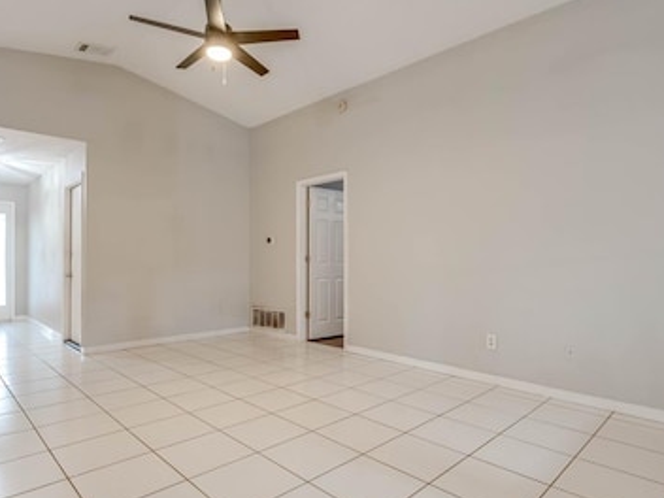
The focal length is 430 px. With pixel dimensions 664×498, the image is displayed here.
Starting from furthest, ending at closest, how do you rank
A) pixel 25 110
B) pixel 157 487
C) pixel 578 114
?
pixel 25 110
pixel 578 114
pixel 157 487

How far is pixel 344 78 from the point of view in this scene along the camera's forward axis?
4860 mm

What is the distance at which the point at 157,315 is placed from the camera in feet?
17.9

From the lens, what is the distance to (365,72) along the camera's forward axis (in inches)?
185

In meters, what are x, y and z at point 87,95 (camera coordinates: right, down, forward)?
(-2.77, -1.73, 4.89)

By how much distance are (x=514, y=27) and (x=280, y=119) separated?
10.5 ft

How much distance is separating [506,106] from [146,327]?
4.66 metres

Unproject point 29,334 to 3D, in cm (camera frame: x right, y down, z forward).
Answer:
(-440, 126, 615)

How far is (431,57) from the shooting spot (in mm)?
4276

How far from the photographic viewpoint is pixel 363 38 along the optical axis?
13.6 ft

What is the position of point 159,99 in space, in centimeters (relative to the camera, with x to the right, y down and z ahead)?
(-218, -188, 547)

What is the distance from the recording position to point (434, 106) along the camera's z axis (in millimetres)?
4234

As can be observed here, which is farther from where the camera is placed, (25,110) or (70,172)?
(70,172)

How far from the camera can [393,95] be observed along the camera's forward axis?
15.1ft

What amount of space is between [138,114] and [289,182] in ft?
6.63

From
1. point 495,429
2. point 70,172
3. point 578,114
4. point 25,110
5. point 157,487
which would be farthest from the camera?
point 70,172

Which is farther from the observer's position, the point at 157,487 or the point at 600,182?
the point at 600,182

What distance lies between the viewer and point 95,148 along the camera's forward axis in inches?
195

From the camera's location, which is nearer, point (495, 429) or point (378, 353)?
point (495, 429)

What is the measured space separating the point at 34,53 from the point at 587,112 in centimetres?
525

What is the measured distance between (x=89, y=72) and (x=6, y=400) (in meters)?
3.57

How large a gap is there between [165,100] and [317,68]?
83.5 inches

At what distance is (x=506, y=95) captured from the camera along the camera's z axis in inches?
146
